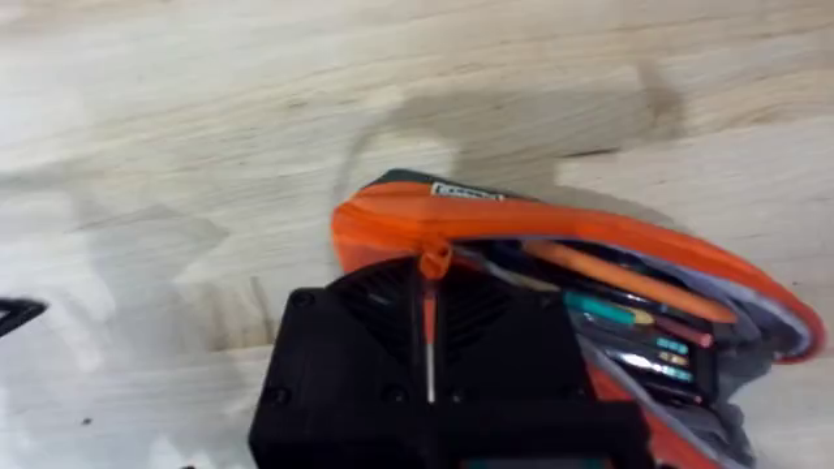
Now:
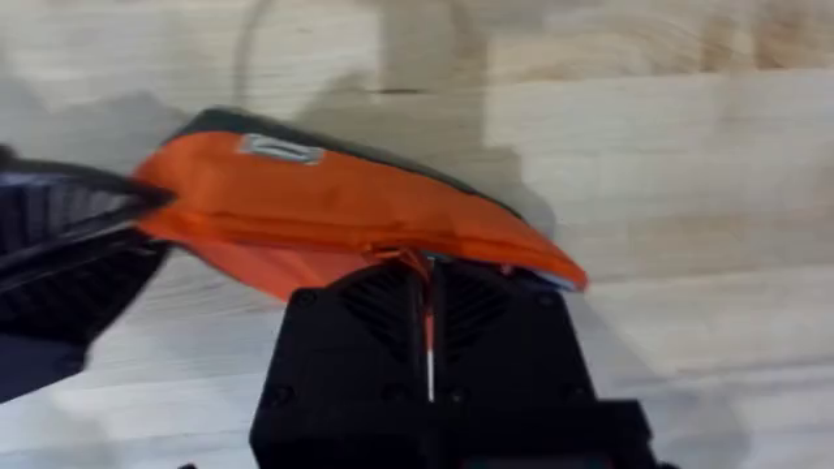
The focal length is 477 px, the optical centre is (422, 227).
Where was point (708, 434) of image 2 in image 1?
out of view
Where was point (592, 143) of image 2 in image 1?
[817, 186]
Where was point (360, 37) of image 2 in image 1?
[553, 105]
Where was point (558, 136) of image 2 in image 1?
[774, 181]
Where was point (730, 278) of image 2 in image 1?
out of view
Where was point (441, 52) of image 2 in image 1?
[634, 110]
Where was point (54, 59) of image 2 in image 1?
[286, 155]
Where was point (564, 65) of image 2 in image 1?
[771, 108]
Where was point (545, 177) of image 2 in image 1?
[764, 228]
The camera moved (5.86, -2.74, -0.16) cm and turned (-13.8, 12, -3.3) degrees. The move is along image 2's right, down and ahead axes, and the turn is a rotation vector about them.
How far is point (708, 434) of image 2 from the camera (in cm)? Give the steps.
In image 1: out of view, so can't triangulate
Estimated depth ≈ 38.4 cm
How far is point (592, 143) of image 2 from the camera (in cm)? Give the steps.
In image 1: (817, 186)
Lens distortion: small
Without the rotation = (817, 186) rotated by (13.8, -12, 3.3) degrees = (688, 98)
Shift in x = 688 − 592 = 96 px
Pixels from centre = 688 − 422 = 266 px
Depth = (focal length × move right − pixels from centre × move ahead) ÷ shift = (477 × 5.86 − 266 × (-0.16)) ÷ 96 = (2795.22 − (-42.56)) ÷ 96 = 2837.78 ÷ 96 = 29.6 cm
